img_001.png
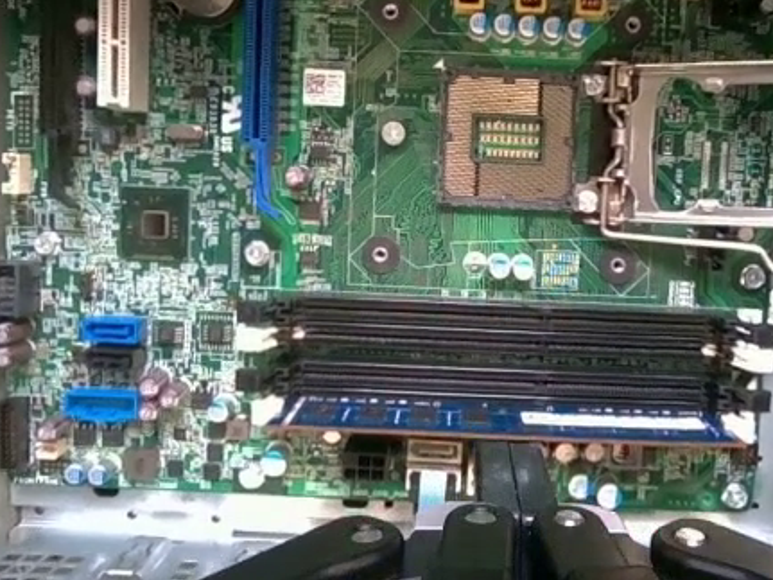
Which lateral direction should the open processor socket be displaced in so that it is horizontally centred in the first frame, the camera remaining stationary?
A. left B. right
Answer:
A
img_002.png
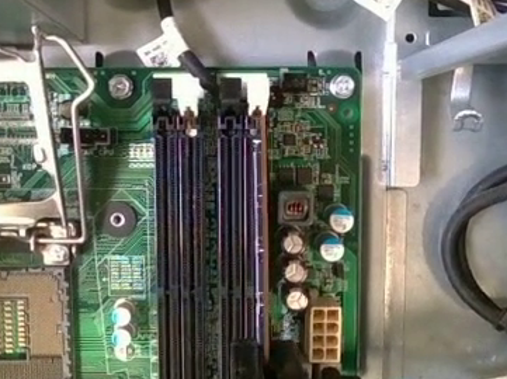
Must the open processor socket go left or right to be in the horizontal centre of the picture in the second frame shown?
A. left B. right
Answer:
B
